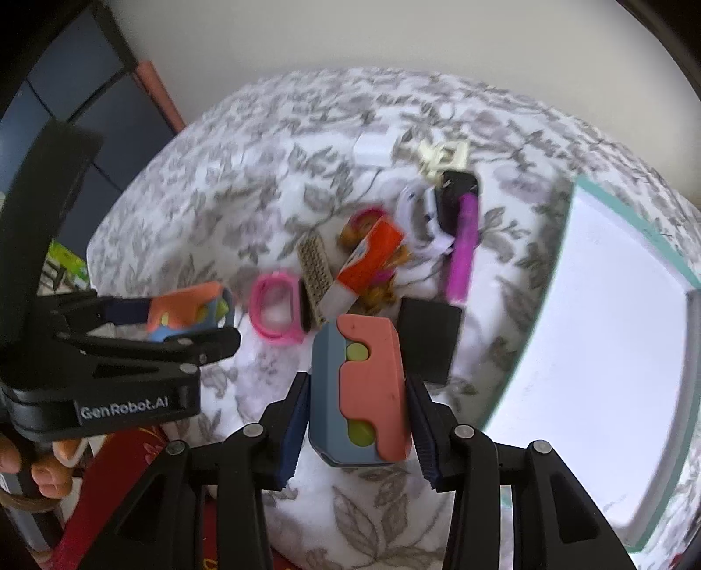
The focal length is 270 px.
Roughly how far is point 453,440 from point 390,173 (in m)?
0.257

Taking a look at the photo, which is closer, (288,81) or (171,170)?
(171,170)

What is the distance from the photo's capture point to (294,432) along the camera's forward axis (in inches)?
3.24

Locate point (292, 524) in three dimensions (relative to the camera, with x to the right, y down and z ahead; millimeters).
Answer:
(-45, 155, 144)

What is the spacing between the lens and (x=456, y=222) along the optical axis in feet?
0.600

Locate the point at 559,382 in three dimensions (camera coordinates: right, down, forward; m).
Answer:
(0.146, 0.053, 0.147)

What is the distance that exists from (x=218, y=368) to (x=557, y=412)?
269mm

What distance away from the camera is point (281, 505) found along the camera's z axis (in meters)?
0.152

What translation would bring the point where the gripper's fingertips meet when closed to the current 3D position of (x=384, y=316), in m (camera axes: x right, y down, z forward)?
(0.020, -0.031, 0.067)

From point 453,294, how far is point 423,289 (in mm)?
25

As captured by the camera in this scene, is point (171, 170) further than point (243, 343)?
Yes

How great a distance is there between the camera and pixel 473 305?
7.32 inches

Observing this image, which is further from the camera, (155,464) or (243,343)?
(243,343)

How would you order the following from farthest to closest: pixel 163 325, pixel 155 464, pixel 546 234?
pixel 546 234
pixel 163 325
pixel 155 464

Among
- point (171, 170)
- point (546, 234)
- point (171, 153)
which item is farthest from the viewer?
point (171, 153)

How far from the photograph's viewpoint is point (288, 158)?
0.983 ft

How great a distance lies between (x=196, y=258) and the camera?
26.4cm

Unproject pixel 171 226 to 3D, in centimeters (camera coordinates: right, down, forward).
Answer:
(-26.1, -11.7, 30.6)

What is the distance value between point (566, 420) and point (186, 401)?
8.75 inches

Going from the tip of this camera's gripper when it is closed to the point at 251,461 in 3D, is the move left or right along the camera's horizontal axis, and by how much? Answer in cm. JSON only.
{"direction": "left", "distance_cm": 3.1}

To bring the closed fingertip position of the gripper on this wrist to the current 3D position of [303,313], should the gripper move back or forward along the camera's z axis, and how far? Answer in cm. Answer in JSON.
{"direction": "forward", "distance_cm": 6.5}

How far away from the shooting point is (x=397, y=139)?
0.242m

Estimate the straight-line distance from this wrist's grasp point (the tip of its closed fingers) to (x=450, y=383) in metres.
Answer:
0.076

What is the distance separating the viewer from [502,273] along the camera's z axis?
0.190 meters

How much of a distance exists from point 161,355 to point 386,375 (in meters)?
0.096

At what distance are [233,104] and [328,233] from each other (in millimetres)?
582

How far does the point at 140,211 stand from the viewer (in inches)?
14.38
